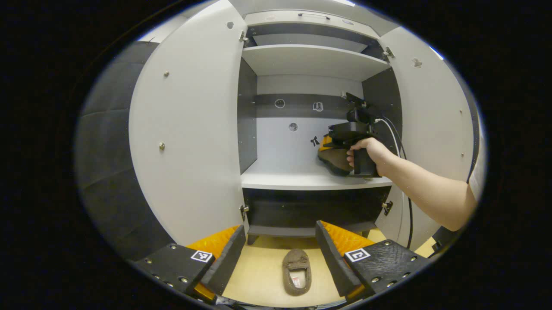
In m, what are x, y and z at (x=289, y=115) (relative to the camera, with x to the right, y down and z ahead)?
(0.056, -0.215, 0.576)

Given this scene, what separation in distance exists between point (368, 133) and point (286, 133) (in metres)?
0.39

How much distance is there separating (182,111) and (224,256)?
0.615 ft

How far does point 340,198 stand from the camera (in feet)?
1.99

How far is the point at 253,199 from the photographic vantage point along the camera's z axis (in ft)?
2.07

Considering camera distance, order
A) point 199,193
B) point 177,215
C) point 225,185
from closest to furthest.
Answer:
1. point 177,215
2. point 199,193
3. point 225,185

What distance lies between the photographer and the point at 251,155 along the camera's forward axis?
516 mm

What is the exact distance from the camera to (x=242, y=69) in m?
0.33

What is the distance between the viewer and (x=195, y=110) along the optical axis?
165mm

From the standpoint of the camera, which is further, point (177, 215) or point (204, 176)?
point (204, 176)

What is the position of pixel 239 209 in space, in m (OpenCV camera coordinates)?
(-0.104, 0.162, 0.350)

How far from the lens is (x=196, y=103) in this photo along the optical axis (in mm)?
165

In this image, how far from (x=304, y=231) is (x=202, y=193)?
39.0cm

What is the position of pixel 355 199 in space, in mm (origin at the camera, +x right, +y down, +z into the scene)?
(387, 232, 574)

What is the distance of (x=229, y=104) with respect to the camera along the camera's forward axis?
270 mm

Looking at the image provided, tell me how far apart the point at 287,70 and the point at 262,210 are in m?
0.69

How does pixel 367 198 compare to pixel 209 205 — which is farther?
pixel 367 198

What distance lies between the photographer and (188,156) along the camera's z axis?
0.16m

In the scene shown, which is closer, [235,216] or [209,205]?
[209,205]

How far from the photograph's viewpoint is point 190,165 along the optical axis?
168mm

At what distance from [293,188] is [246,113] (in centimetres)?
30.6

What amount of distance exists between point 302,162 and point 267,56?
20.33 inches

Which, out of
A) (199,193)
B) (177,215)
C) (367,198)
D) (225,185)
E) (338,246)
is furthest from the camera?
(367,198)
